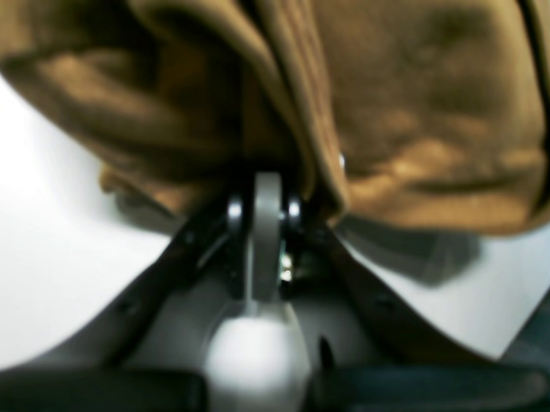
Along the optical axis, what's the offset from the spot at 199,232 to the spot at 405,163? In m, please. 0.048 metres.
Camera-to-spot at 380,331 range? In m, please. 0.058 metres.
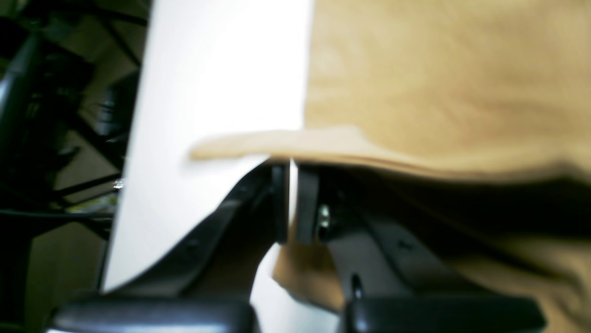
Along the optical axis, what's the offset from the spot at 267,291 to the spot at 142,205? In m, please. 0.124 metres.
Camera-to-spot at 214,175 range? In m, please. 0.232 metres.
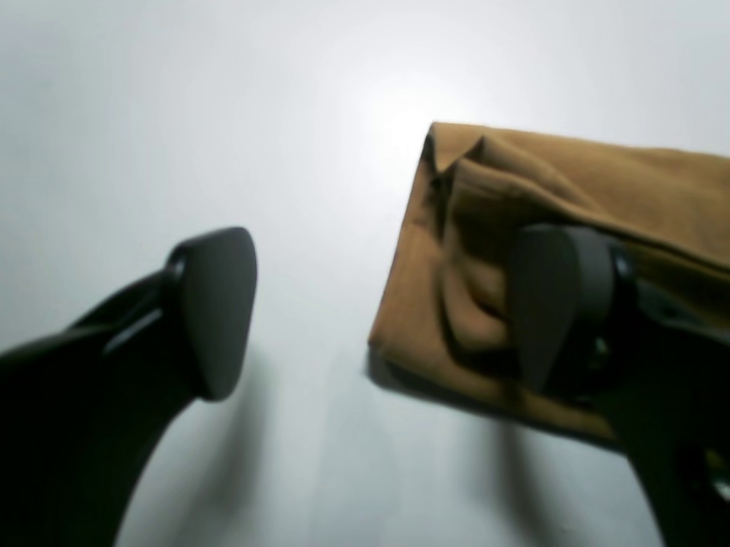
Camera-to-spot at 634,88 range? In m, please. 0.154 metres.
